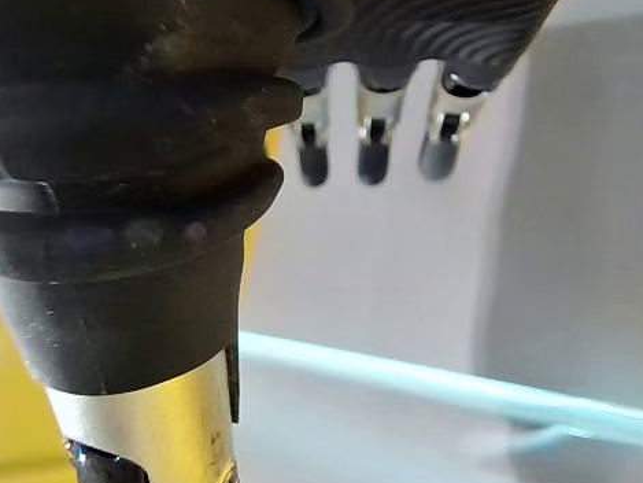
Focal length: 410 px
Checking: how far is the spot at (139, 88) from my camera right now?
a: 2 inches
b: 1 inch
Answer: a
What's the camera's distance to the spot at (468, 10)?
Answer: 3 inches.
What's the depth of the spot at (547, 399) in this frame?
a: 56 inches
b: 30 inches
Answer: b
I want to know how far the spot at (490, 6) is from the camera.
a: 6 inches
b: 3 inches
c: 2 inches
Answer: b
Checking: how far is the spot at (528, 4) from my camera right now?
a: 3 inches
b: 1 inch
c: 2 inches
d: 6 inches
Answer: a
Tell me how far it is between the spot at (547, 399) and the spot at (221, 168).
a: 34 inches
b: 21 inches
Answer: a
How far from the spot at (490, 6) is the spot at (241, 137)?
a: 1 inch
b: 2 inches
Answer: b
